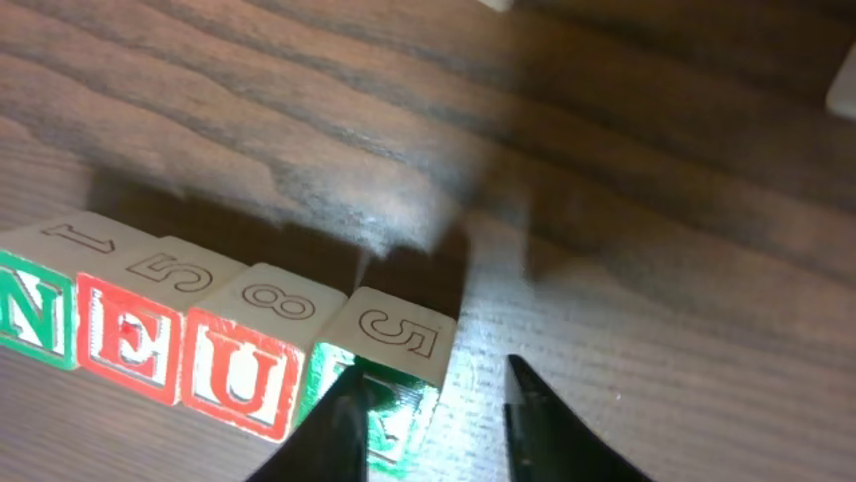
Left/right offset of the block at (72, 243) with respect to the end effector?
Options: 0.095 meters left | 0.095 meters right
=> 0.095 meters left
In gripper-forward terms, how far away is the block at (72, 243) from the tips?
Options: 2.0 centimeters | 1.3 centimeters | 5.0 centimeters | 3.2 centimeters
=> 3.2 centimeters
